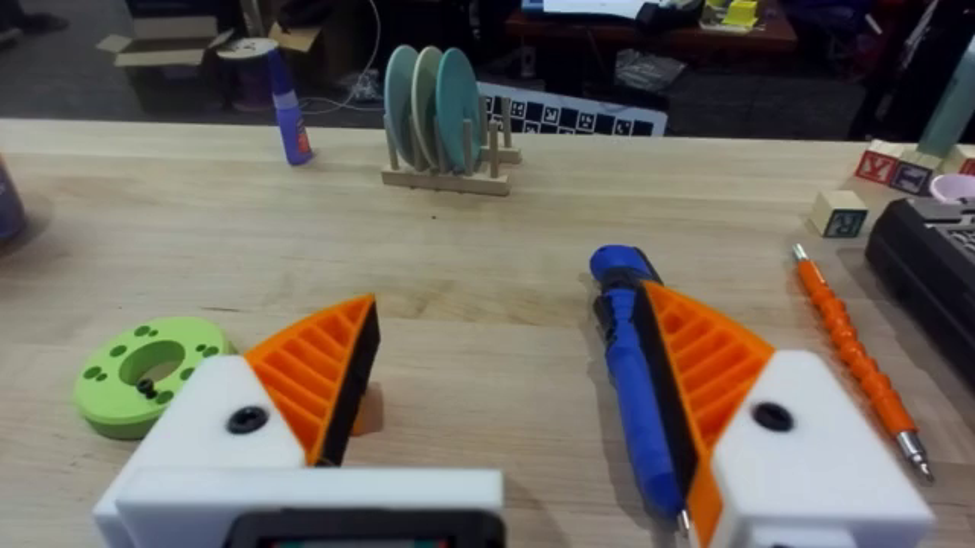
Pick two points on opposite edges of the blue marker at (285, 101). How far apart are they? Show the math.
Physical size ≈ 11.4 cm
Edge pixels: (272, 51), (301, 163)
Size in pixels = √((301 − 272)² + (163 − 51)²) = 116 px
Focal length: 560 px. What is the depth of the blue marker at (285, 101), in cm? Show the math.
Distance = focal length × physical size ÷ size in pixels = 560 × 11.4 ÷ 116 = 55.0 cm
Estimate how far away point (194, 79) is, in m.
3.018
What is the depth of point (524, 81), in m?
3.247
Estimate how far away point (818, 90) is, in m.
3.065
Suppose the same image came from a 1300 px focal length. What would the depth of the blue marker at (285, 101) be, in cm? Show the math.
Distance = focal length × physical size ÷ size in pixels = 1300 × 11.4 ÷ 116 = 127.8 cm
